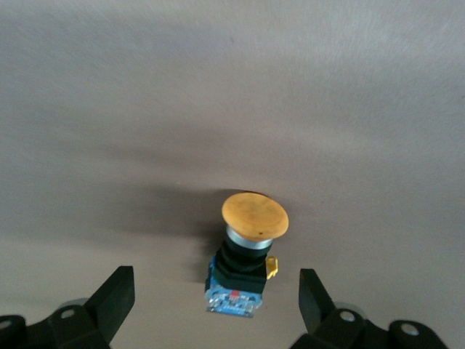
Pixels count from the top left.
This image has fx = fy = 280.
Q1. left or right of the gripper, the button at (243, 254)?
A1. Right

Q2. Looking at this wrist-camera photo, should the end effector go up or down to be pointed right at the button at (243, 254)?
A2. Up

